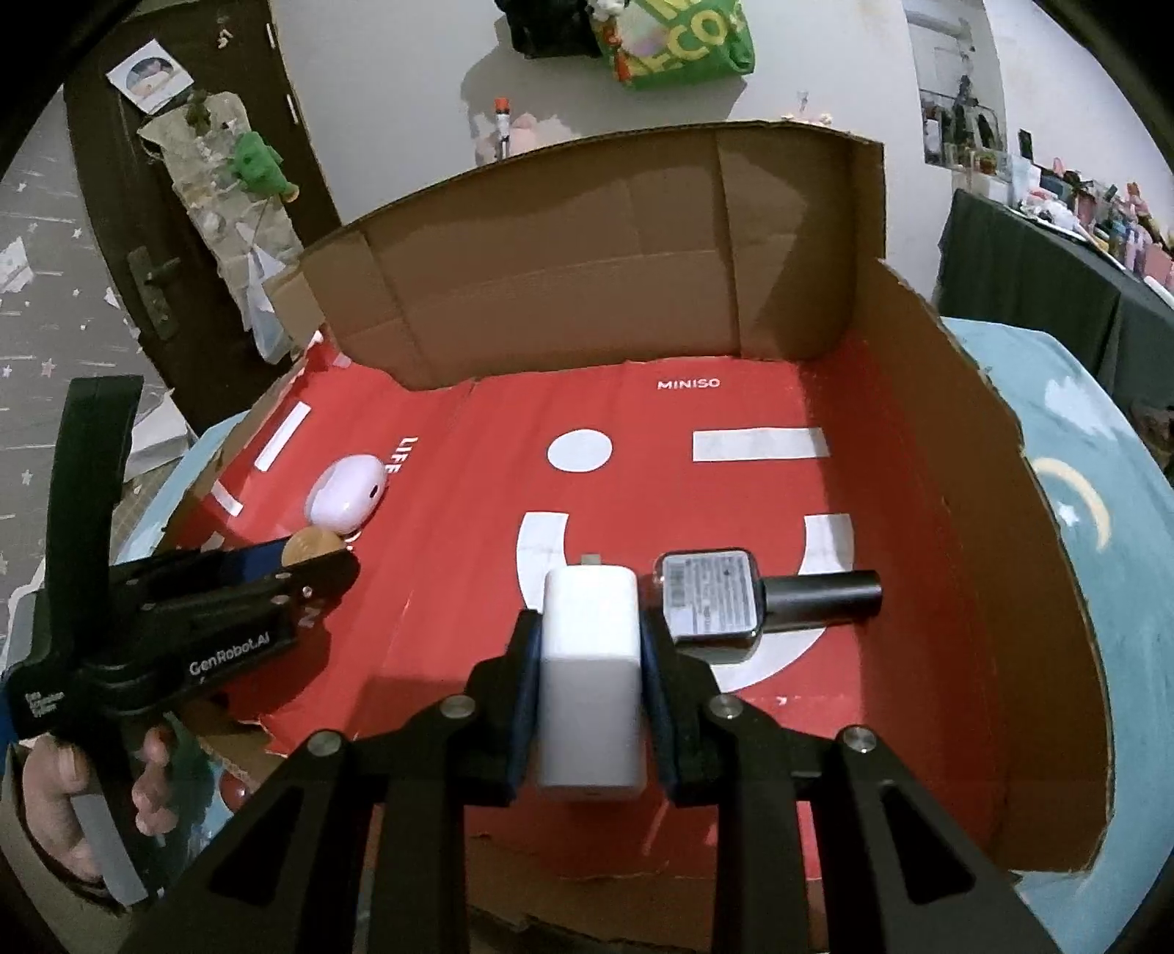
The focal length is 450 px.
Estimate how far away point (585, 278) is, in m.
0.229
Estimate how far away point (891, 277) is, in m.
0.142
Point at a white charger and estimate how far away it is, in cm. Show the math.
Position in the image: (588, 674)
Opposite edges: (540, 679), (642, 679)
Apparent span = 642 − 540 = 102 px
True span ≈ 2.3 cm
Depth = focal length × true span ÷ apparent span = 450 × 2.3 ÷ 102 = 10.1 cm
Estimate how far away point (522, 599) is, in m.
0.170
